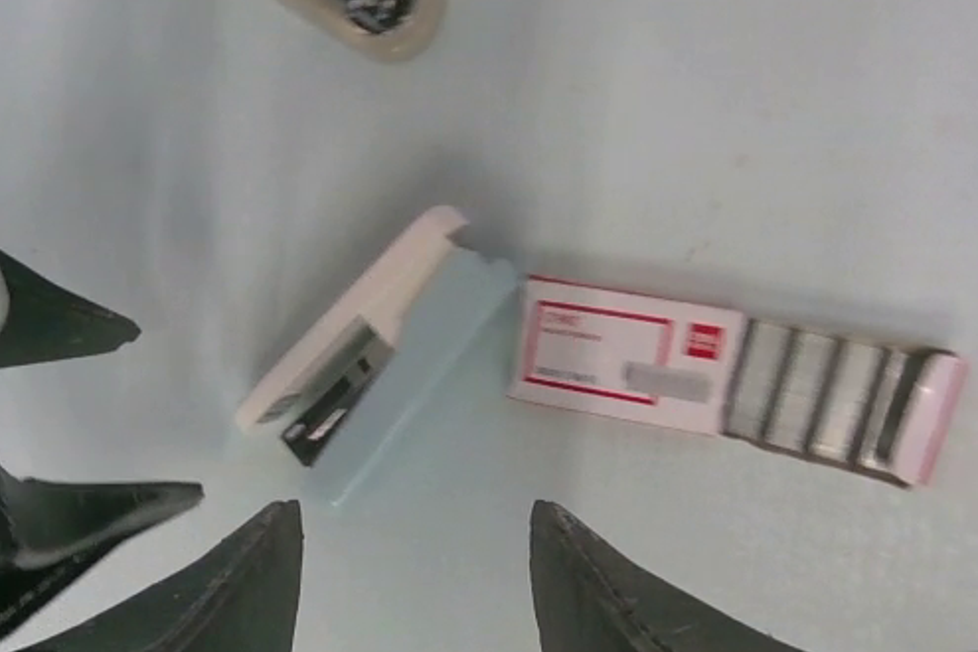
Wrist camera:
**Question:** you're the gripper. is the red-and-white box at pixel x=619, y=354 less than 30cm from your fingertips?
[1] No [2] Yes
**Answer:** 2

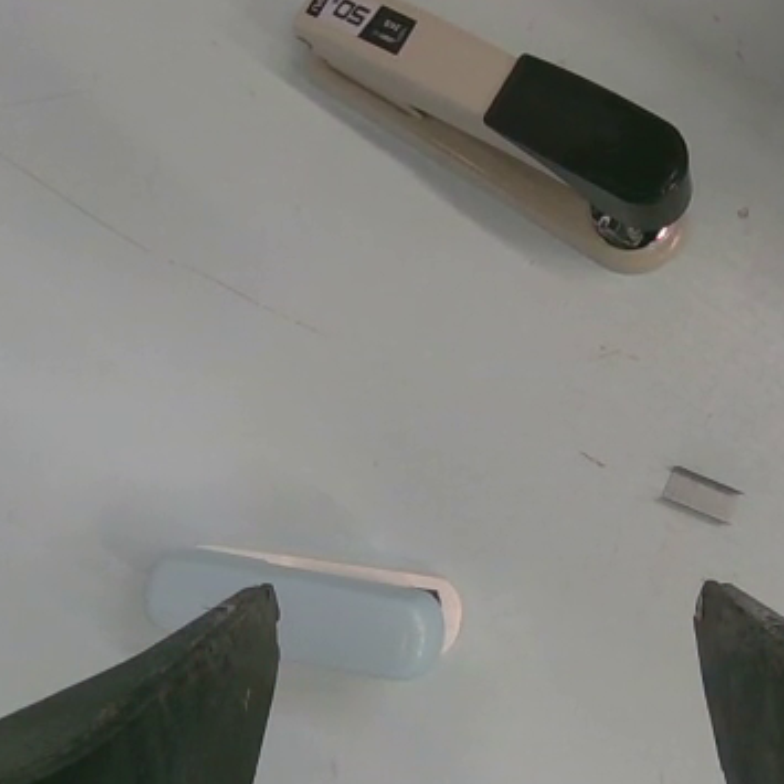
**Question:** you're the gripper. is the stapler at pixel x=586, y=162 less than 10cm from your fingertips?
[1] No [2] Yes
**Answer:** 1

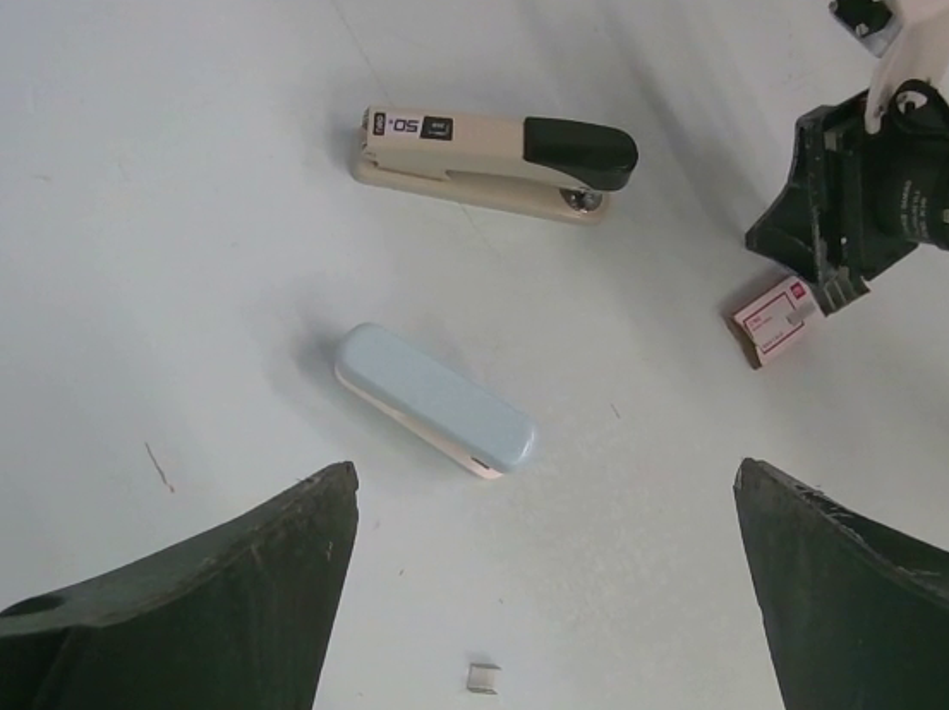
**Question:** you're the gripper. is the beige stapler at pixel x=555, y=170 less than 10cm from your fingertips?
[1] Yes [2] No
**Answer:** 2

